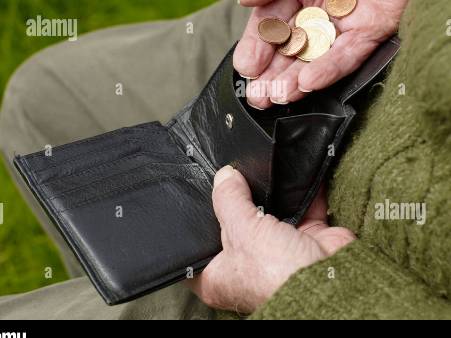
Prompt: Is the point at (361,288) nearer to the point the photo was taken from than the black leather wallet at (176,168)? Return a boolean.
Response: True

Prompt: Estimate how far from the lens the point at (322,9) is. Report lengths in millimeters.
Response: Around 459 mm.

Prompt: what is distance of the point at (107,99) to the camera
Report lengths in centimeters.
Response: It's 50.8 cm away.

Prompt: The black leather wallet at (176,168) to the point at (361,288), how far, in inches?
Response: 5.2 in or so.

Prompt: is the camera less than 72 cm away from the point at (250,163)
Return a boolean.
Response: True

